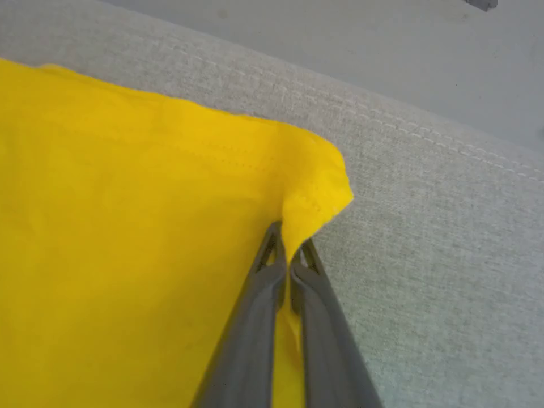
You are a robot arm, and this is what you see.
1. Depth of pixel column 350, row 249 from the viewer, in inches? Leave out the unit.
5.2
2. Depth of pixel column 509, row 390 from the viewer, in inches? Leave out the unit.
4.9
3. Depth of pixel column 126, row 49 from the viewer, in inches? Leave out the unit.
5.5
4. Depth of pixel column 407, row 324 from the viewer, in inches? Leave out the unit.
5.1
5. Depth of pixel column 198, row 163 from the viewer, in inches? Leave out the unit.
5.0
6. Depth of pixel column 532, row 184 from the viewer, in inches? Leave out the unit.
5.7
